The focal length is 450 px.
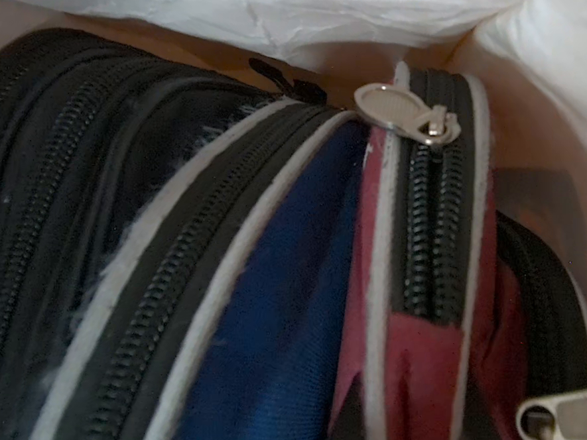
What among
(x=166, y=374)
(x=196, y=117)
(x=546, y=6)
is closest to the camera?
(x=546, y=6)

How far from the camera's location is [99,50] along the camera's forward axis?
0.418 ft

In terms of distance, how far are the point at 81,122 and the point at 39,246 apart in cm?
2.9

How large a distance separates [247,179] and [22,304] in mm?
59

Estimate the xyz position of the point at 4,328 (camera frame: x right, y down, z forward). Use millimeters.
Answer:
(-62, 21, 126)

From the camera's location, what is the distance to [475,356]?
0.093 meters

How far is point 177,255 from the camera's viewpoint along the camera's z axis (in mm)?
100

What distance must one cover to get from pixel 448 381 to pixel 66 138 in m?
0.102

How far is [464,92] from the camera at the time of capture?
0.076m

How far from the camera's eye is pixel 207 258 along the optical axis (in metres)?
0.099

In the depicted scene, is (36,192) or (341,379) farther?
(36,192)

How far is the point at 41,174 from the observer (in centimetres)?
12.6

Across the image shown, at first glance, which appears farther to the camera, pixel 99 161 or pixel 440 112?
pixel 99 161

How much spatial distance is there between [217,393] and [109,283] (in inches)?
1.17

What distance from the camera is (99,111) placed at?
0.121 metres

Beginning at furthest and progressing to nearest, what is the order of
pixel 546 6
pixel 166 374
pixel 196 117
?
1. pixel 196 117
2. pixel 166 374
3. pixel 546 6

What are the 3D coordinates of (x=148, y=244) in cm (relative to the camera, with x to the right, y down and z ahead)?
(-2.8, 0.4, 10.3)

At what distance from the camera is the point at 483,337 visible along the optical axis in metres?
0.097

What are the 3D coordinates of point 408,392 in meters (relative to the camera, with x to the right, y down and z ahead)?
(0.020, 0.027, 0.077)

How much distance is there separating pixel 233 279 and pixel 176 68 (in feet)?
0.193

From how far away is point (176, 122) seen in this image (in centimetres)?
12.2
